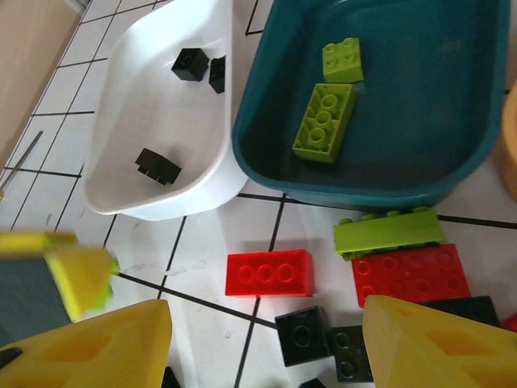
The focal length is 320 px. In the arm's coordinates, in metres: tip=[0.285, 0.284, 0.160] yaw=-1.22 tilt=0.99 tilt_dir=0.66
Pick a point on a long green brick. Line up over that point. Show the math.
Long green brick: pixel (388, 232)
Where the gripper would land: (352, 334)
Gap right in the image ≈ 0.032 m
Gap up in the image ≈ 0.058 m
Image right, in the arm's axes = (cos(yaw), sin(yaw)) = (cos(-1.22), sin(-1.22)) = (0.344, -0.939)
Image up, in the arm's axes = (-sin(yaw), cos(yaw)) = (0.939, 0.344)
Move = gap right × image right + gap up × image up = 0.032 × (0.344, -0.939) + 0.058 × (0.939, 0.344) = (0.065, -0.010) m
New position = tip + move = (0.285, 0.284) + (0.065, -0.010) = (0.350, 0.274) m
Length of the move = √(0.065² + (-0.010)²) = 0.066 m
Lined up before moving (within 0.02 m)? 0.066 ≥ 0.02, so no
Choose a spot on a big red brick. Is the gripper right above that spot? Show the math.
Big red brick: pixel (410, 276)
Where the gripper would land: (352, 334)
Gap right in the image ≈ 0.039 m
Gap up in the image ≈ 0.031 m
Image right, in the arm's axes = (cos(yaw), sin(yaw)) = (cos(-1.22), sin(-1.22)) = (0.344, -0.939)
Image up, in the arm's axes = (-sin(yaw), cos(yaw)) = (0.939, 0.344)
Move = gap right × image right + gap up × image up = 0.039 × (0.344, -0.939) + 0.031 × (0.939, 0.344) = (0.043, -0.026) m
New position = tip + move = (0.285, 0.284) + (0.043, -0.026) = (0.328, 0.258) m
Length of the move = √(0.043² + (-0.026)²) = 0.050 m
Lined up (within 0.02 m)? 0.050 ≥ 0.02, so no
